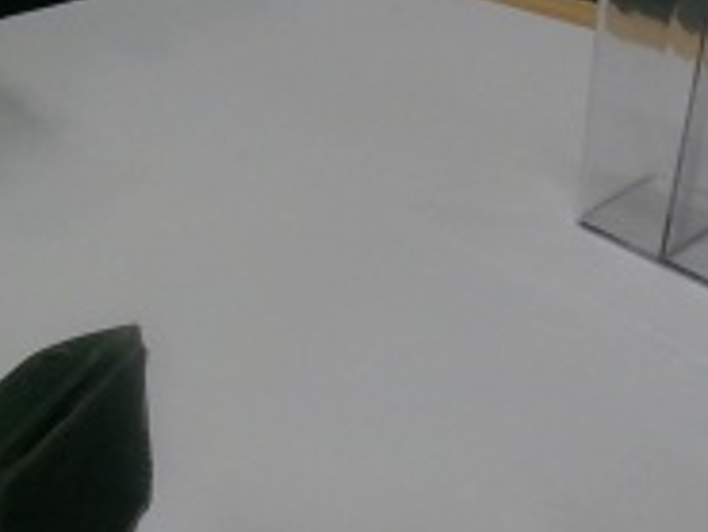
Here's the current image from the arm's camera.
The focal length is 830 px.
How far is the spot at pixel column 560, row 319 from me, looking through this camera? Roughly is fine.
~29 cm.

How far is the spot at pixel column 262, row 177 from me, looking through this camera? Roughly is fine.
~39 cm.

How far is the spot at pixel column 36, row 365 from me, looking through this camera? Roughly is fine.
~8 cm.

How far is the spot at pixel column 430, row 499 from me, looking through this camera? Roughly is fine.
~22 cm.

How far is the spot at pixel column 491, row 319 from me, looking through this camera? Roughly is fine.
~29 cm.

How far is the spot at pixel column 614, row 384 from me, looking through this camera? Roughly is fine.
~26 cm.

